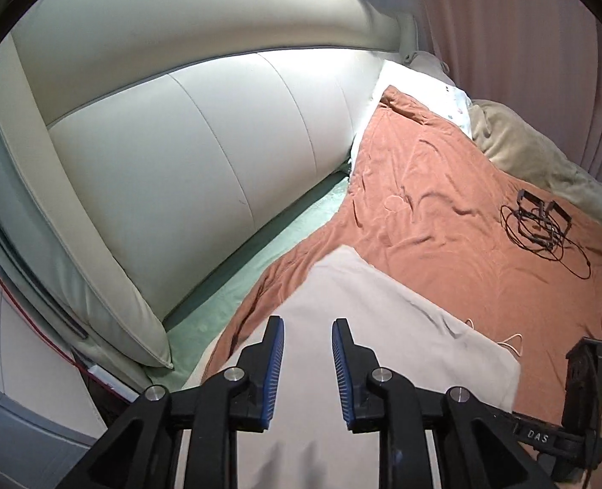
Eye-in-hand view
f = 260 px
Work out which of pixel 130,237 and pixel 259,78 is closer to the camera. Pixel 130,237 is closer to the camera.
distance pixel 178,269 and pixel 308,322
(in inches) Around 9.7 inches, point to point.
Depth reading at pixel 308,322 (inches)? The camera is 12.0 inches from pixel 308,322.
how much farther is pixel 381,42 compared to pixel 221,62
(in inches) About 18.0 inches further away.
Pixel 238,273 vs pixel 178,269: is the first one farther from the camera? yes
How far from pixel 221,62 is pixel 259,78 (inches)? Roughly 3.3 inches in a straight line.
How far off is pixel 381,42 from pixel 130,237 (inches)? It's about 45.7 inches.
